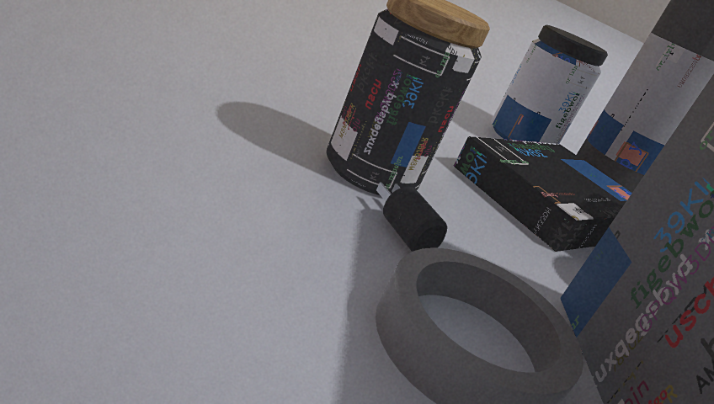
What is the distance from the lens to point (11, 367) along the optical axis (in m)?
0.192

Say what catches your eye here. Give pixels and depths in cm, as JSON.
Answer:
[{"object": "charger", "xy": [412, 217], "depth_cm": 34.3}, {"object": "jar", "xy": [548, 87], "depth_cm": 58.8}]

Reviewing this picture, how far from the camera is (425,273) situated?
0.991 ft

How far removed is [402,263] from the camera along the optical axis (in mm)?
290

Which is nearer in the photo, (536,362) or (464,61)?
(536,362)

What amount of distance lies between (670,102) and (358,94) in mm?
319

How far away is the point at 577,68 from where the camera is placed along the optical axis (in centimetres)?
57.5

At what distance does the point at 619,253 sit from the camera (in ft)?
1.060

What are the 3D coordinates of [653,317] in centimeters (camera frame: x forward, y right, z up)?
(27.7, 14.3, -5.6)

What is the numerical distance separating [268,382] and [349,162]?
194mm

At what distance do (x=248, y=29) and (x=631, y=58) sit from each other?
1935 mm

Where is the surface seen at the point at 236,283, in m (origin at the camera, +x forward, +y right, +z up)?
(0.268, -0.056, -0.038)

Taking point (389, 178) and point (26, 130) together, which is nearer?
point (26, 130)

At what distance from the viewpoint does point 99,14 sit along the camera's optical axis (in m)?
0.504

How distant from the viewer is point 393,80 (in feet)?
1.178

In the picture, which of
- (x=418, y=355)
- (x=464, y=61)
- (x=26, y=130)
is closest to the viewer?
(x=418, y=355)

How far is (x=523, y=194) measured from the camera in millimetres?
448

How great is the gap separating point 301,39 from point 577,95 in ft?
1.028
